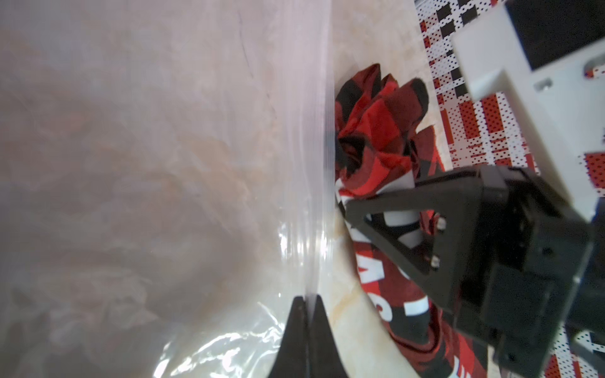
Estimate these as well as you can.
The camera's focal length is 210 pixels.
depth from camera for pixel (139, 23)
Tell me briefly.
Maybe 10.1 centimeters.

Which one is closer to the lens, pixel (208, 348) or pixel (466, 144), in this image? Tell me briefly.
Pixel (208, 348), I think.

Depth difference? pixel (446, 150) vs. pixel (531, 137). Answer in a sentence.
Pixel (446, 150) is farther by 27.6 centimeters.

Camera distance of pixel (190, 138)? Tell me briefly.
10.9 centimeters from the camera.

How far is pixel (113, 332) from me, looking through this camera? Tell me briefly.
About 8.3 centimeters from the camera.

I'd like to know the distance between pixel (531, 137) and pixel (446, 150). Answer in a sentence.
They're about 31.6 centimeters apart.

